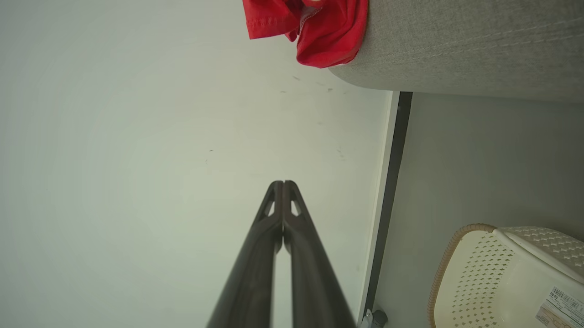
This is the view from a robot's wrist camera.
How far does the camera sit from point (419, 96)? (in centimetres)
around 60.1 centimeters
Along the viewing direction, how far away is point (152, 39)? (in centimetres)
around 49.0 centimeters
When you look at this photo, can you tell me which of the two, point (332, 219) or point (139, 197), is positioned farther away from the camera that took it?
point (332, 219)
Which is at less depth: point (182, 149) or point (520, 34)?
point (520, 34)
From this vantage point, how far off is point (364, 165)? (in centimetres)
around 70.1 centimeters
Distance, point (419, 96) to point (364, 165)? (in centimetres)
around 24.0 centimeters
